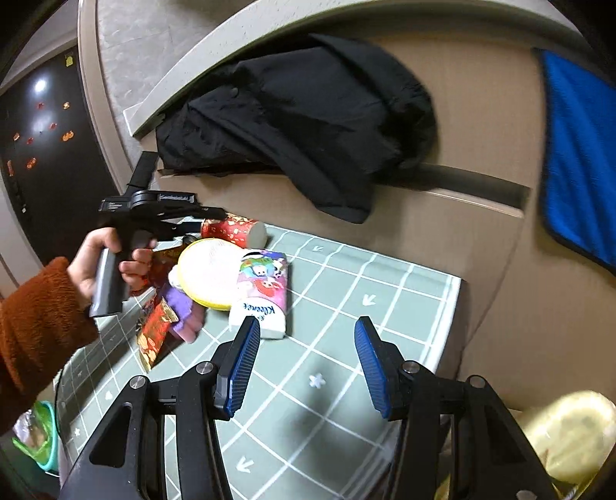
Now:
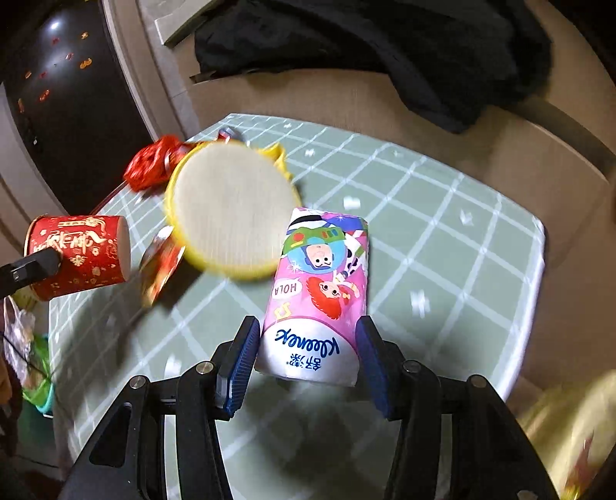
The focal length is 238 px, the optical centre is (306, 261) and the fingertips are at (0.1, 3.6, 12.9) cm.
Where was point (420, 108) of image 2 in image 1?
[325, 206]
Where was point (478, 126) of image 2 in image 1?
[378, 210]
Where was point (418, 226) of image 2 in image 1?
[324, 316]
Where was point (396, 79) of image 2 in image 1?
[297, 183]
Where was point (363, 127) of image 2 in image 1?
[290, 224]
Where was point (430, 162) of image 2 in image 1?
[346, 250]
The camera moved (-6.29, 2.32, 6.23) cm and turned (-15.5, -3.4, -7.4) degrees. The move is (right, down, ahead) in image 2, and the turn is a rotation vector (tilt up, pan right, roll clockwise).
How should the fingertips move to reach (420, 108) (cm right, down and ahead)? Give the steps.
Match in image 1: (325, 206)
Lens distortion: too large to triangulate
Estimated depth ≈ 18.0 cm
Right of the camera ≈ 11.3 cm
Down from the camera ≈ -15.2 cm
From the fingertips = (right, down, depth) - fingertips = (11.3, -15.2, 18.0) - (0.1, 3.6, 12.9) = (11.2, -18.8, 5.1) cm
Between the fingers? no
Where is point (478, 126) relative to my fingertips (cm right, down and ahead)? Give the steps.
Match in image 1: (378, 210)
Lens distortion: too large to triangulate
Estimated depth ≈ 16.0 cm
Right of the camera ≈ 17.1 cm
Down from the camera ≈ -13.4 cm
From the fingertips = (right, down, depth) - fingertips = (17.1, -13.4, 16.0) - (0.1, 3.6, 12.9) = (17.0, -17.0, 3.1) cm
Between the fingers? no
